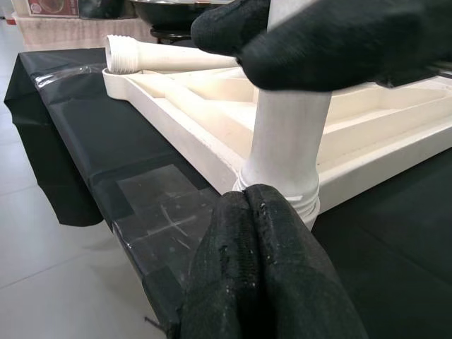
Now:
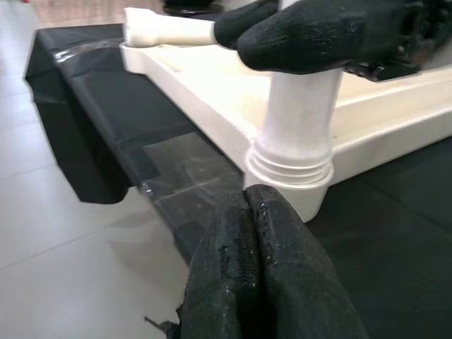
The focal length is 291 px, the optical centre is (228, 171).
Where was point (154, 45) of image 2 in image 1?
[136, 71]
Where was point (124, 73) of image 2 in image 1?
[106, 99]
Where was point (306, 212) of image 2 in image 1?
hidden
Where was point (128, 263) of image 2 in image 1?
[110, 288]
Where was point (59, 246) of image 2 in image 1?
[38, 272]
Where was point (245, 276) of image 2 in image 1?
on the gripper
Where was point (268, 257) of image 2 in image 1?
on the gripper
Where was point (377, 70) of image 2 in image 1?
moved
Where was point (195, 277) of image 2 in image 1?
on the gripper
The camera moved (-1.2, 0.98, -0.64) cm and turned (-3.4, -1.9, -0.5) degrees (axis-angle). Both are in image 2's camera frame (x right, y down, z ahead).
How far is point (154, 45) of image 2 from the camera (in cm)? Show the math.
Match in image 1: (136, 71)
Lens distortion: small
With the camera's turn undone = (136, 71) rotated by (3.4, 1.9, 0.5) degrees = (146, 52)
Shift in x = 146 - 154 = -8 px, too small to triangulate
Estimated depth ≈ 39.1 cm
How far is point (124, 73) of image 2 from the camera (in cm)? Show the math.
Match in image 1: (106, 99)
Lens distortion: small
With the camera's turn undone = (106, 99) rotated by (3.4, 1.9, 0.5) degrees = (116, 80)
Shift in x = 116 - 124 = -8 px, too small to triangulate
Estimated depth ≈ 41.8 cm
